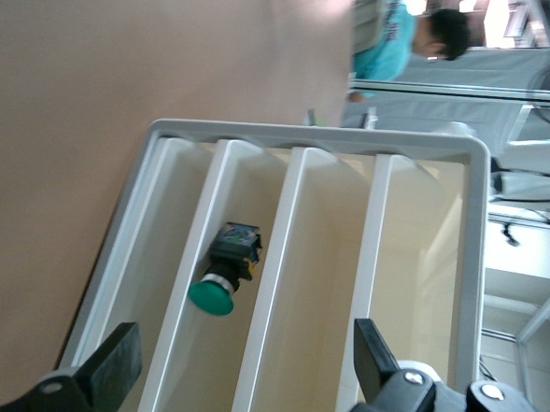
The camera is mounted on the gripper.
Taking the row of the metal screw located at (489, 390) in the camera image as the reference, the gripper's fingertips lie above it.
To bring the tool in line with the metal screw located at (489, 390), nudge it right.
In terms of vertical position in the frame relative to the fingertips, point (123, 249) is further up.
